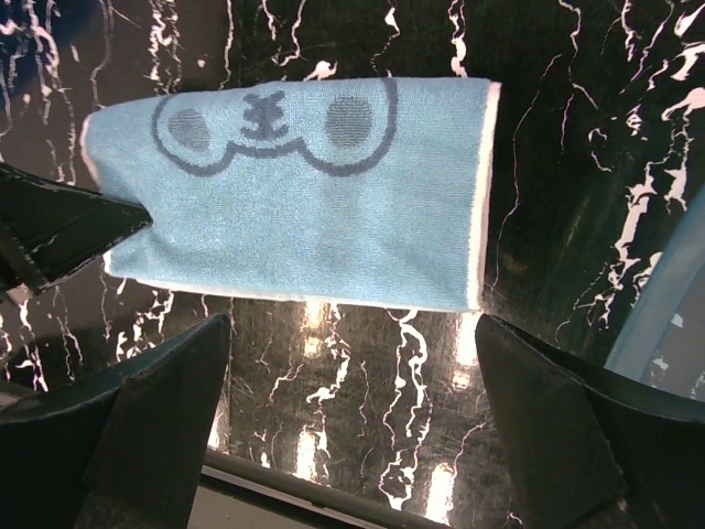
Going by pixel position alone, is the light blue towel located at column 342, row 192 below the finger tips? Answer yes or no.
No
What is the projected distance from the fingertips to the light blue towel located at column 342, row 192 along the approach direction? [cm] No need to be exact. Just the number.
11
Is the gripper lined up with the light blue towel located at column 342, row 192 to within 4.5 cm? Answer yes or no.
Yes
